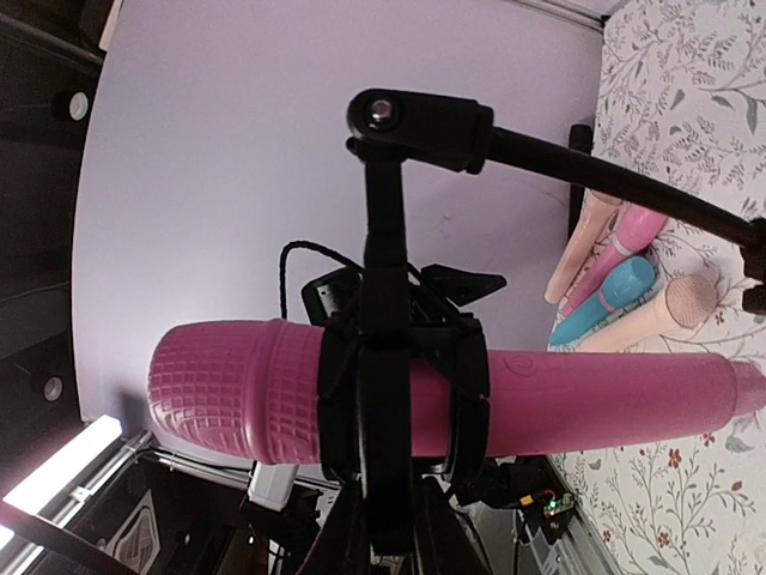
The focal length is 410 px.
**Question:** What is the Euclidean distance from the gripper fingertips to the beige microphone @ (687, 300)?
**Answer:** 12.4 inches.

**Question:** The gripper must shift which way to line up with the blue microphone @ (634, 276), left or right?
**Answer:** Right.

**Question:** If the gripper were to line up with the pink-headed mic @ (639, 227), would it shift left or right?
**Answer:** Right.

**Question:** Quick one: depth of the blue microphone @ (634, 276)?
**Answer:** 14.6 inches.

**Question:** What's the approach distance from the fingertips to the pink-headed mic @ (639, 227)?
**Answer:** 11.8 inches.

